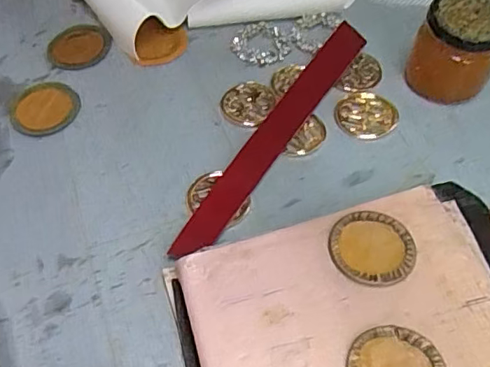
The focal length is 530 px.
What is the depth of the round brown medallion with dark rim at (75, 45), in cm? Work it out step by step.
Opposite edges: (47, 47), (109, 47)
True size ≈ 5.8 cm
Size in pixels = 109 - 47 = 62 px
Depth = focal length * true size / size in pixels = 530 * 5.8 / 62 = 49.6 cm
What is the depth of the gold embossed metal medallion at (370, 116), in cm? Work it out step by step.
Opposite edges: (334, 116), (398, 116)
True size ≈ 5.1 cm
Size in pixels = 398 - 334 = 64 px
Depth = focal length * true size / size in pixels = 530 * 5.1 / 64 = 42.2 cm
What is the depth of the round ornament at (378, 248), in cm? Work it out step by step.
Opposite edges: (328, 249), (416, 249)
True size ≈ 5.1 cm
Size in pixels = 416 - 328 = 88 px
Depth = focal length * true size / size in pixels = 530 * 5.1 / 88 = 30.7 cm
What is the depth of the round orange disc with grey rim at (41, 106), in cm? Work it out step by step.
Opposite edges: (10, 109), (79, 109)
True size ≈ 6.0 cm
Size in pixels = 79 - 10 = 69 px
Depth = focal length * true size / size in pixels = 530 * 6.0 / 69 = 46.1 cm
